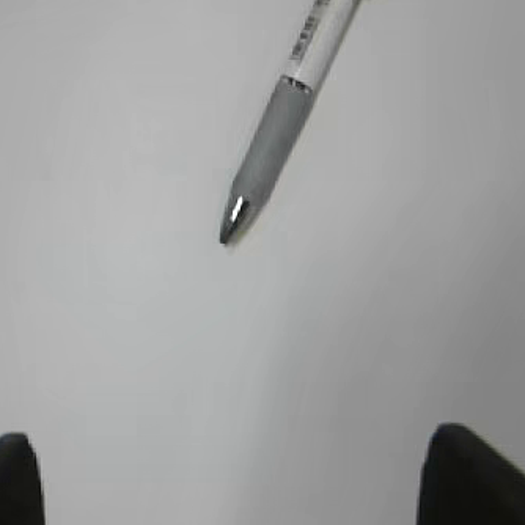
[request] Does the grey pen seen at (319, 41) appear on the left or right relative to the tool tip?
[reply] Right.
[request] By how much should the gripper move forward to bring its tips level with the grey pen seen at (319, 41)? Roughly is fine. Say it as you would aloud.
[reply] One hundred fifty-five millimetres.
